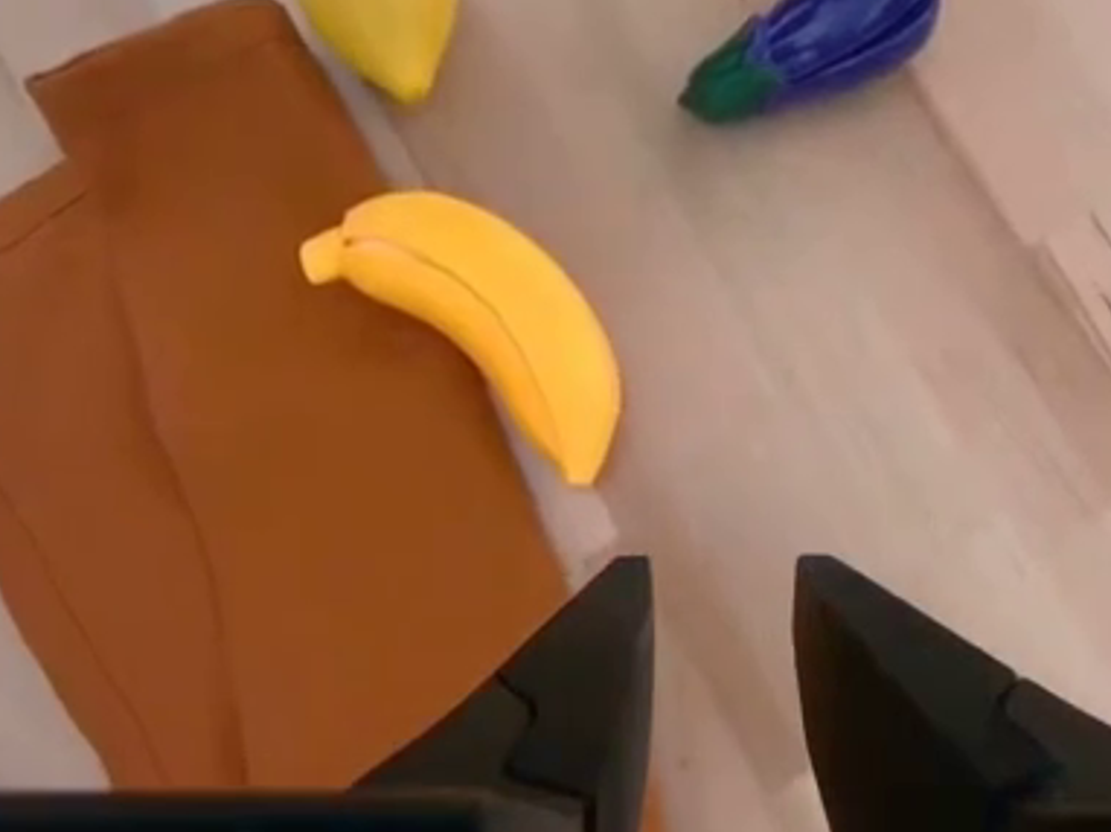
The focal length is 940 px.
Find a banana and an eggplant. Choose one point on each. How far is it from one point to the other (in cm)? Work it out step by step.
Banana: pixel (426, 251), depth ≈ 24.4 cm
Eggplant: pixel (844, 27), depth ≈ 25.0 cm
Difference in the image plane ≈ 12.6 cm
Depth difference = 25.0 − 24.4 = 0.6 cm
Total distance = √(difference in the image plane² + depth difference²) = √(12.6² + 0.6²) = 12.6 cm
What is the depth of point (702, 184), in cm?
27.4
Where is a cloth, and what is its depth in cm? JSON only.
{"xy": [210, 440], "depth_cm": 26.2}
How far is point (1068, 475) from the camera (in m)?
0.258
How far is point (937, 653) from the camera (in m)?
0.079
